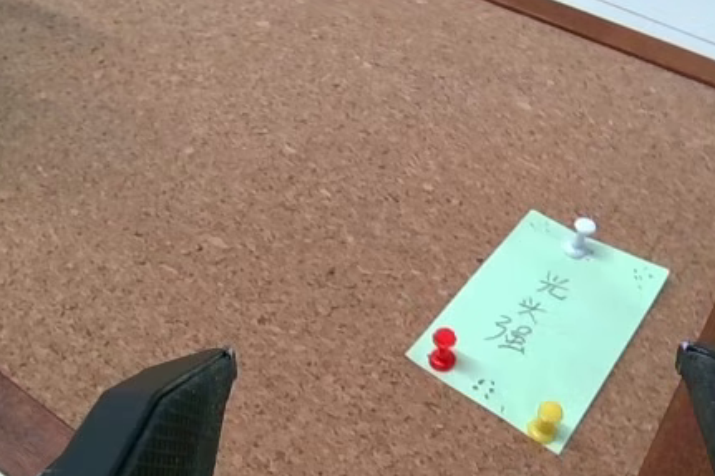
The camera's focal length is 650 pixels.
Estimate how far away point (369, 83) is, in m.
0.263
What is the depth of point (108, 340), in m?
0.185
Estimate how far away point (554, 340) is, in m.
0.192
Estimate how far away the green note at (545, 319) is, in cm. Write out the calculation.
Physical size ≈ 5.0 cm
Endpoints: (474, 274), (615, 364)
Apparent size = √((615 - 474)² + (364 - 274)²) = 167 px
Distance from the camera = focal length · physical size / apparent size = 650 · 5.0 / 167 = 19.5 cm
